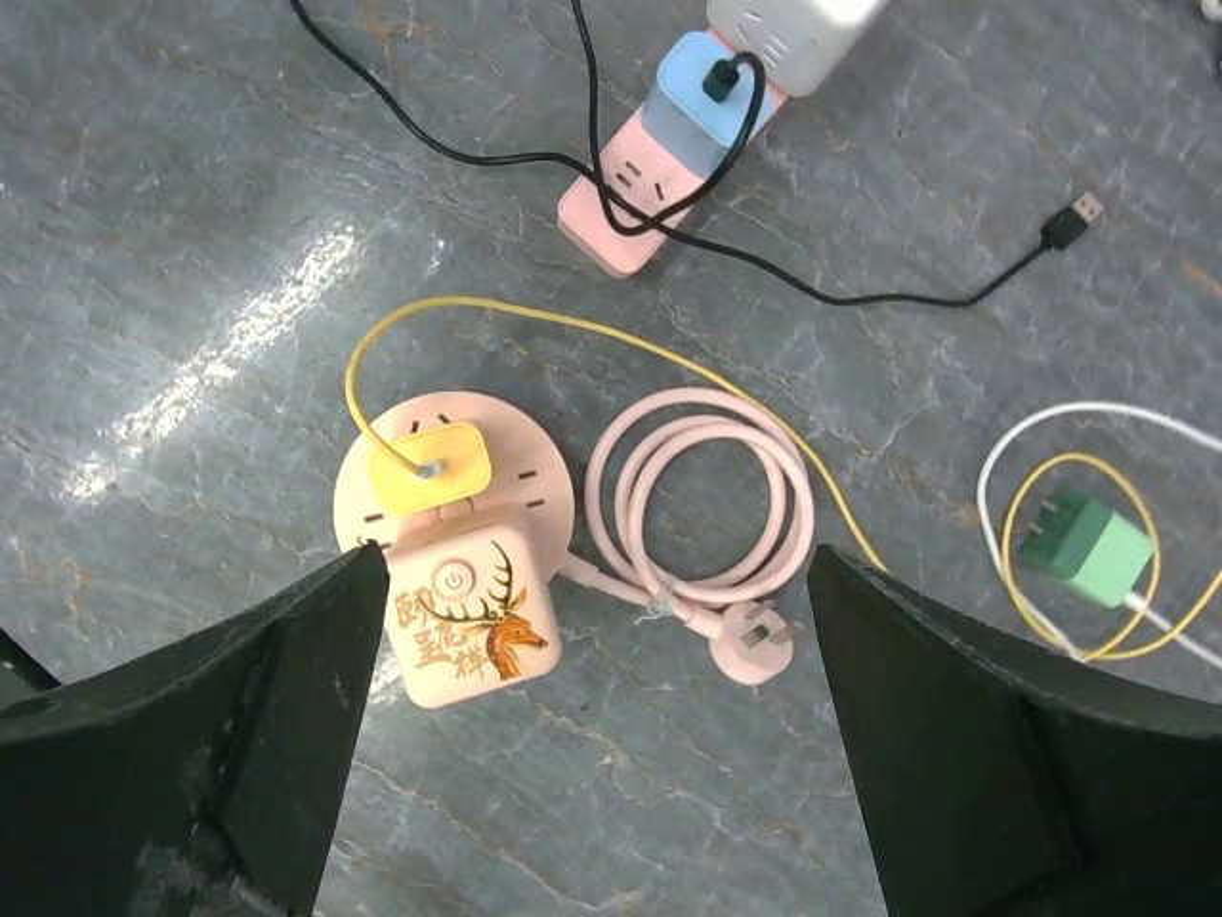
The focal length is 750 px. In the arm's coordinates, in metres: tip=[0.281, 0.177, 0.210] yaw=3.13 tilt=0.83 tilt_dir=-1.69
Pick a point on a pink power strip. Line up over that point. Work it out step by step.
Pink power strip: pixel (652, 180)
Spot straight below the gripper: (555, 491)
Gap right in the image ≈ 0.041 m
Gap up in the image ≈ 0.130 m
Image right, in the arm's axes = (cos(yaw), sin(yaw)) = (cos(3.13), sin(3.13)) = (-1.000, 0.012)
Image up, in the arm's axes = (-sin(yaw), cos(yaw)) = (-0.012, -1.000)
Move = gap right * image right + gap up * image up = 0.041 * (-1.000, 0.012) + 0.130 * (-0.012, -1.000) = (-0.043, -0.130) m
Target = tip + move = (0.281, 0.177) + (-0.043, -0.130) = (0.238, 0.047) m
Distance to move = sqrt((-0.043)^2 + (-0.130)^2) = 0.137 m
Lined up to begin with (within 0.02 m)? 0.137 >= 0.02, so no
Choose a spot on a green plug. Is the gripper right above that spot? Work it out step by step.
Green plug: pixel (1079, 543)
Spot straight below the gripper: (555, 491)
Gap right in the image ≈ 0.249 m
Gap up in the image ≈ -0.029 m
Image right, in the arm's axes = (cos(yaw), sin(yaw)) = (cos(3.13), sin(3.13)) = (-1.000, 0.012)
Image up, in the arm's axes = (-sin(yaw), cos(yaw)) = (-0.012, -1.000)
Move = gap right * image right + gap up * image up = 0.249 * (-1.000, 0.012) + (-0.029) * (-0.012, -1.000) = (-0.249, 0.032) m
Target = tip + move = (0.281, 0.177) + (-0.249, 0.032) = (0.032, 0.209) m
Distance to move = sqrt((-0.249)^2 + 0.032^2) = 0.251 m
Lined up (within 0.02 m)? 0.251 >= 0.02, so no
